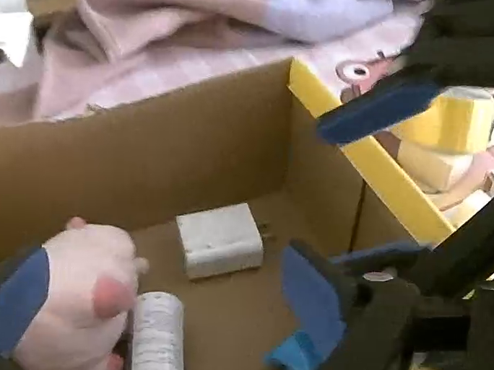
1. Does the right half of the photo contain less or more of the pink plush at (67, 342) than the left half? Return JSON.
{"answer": "less"}
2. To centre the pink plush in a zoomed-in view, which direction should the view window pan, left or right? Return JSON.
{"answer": "left"}
